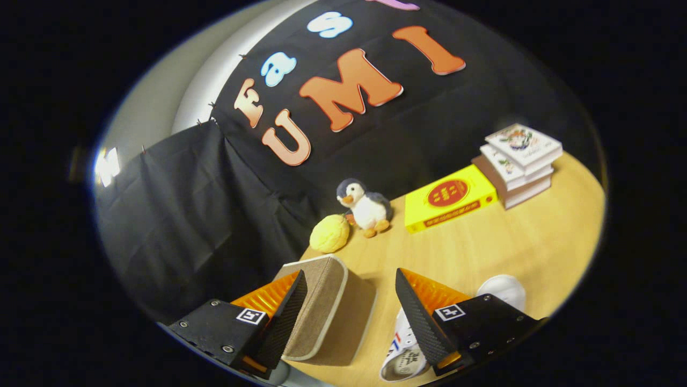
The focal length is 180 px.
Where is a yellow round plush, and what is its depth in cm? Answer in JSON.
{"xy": [329, 234], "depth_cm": 62.1}
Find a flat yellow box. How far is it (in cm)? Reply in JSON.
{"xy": [448, 204], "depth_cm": 41.7}
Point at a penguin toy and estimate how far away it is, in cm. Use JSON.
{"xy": [365, 207], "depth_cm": 57.9}
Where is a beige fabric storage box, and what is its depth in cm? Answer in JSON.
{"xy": [322, 306], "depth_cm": 24.6}
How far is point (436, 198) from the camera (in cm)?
47.6
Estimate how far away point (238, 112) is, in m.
0.808
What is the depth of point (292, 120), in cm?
74.5
